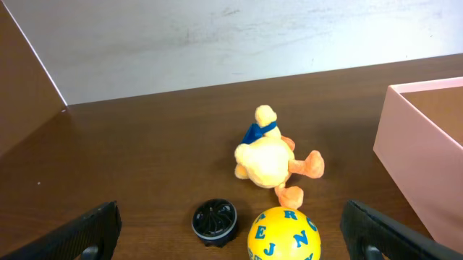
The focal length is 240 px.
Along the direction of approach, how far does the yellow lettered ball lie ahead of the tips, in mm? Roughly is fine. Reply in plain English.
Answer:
About 73mm, forward only.
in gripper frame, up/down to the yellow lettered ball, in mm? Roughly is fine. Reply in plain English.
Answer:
Go 103mm down.
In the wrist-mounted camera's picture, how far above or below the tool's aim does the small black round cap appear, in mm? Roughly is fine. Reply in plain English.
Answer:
Target offset 134mm down.
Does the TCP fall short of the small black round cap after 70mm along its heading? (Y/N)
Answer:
Y.
